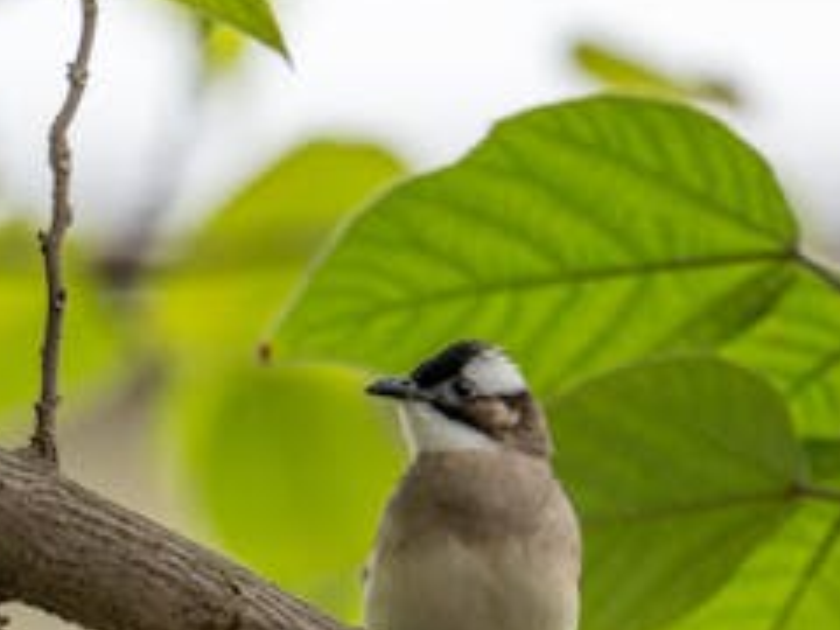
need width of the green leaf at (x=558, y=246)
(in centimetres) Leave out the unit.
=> 7.6
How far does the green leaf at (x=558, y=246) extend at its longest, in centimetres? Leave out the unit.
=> 14.8
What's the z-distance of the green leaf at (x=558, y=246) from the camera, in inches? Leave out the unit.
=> 53.5
